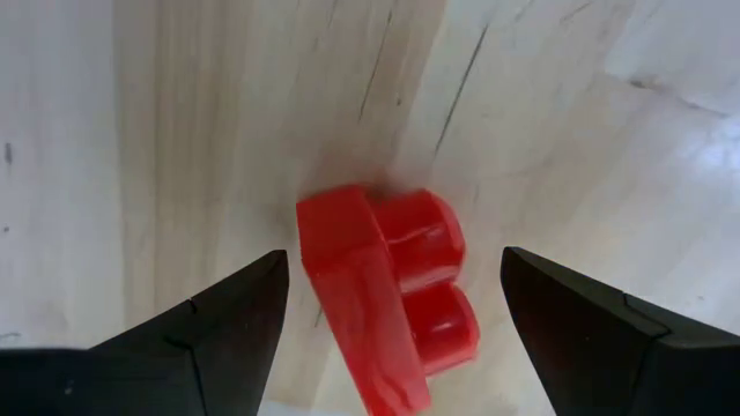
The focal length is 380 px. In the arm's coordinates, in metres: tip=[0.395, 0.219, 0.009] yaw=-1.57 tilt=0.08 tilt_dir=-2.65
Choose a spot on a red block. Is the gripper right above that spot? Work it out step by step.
Red block: pixel (387, 294)
Going straight down, the gripper lands at: (404, 269)
Gap right in the picture ≈ -0.006 m
Gap up in the picture ≈ 0.008 m (measured in the arm's xy plane; from this camera angle, the point appears below the landing spot)
Picture right, in the arm's axes = (cos(yaw), sin(yaw)) = (cos(-1.57), sin(-1.57)) = (0.001, -1.000)
Picture up, in the arm's axes = (-sin(yaw), cos(yaw)) = (1.000, 0.001)
Move = gap right × picture right + gap up × picture up = -0.006 × (0.001, -1.000) + 0.008 × (1.000, 0.001) = (0.008, 0.006) m
Target = tip + move = (0.395, 0.219) + (0.008, 0.006) = (0.403, 0.225) m
Distance to move = √(0.008² + 0.006²) = 0.010 m
Lined up (within 0.02 m)? 0.010 < 0.02, so yes
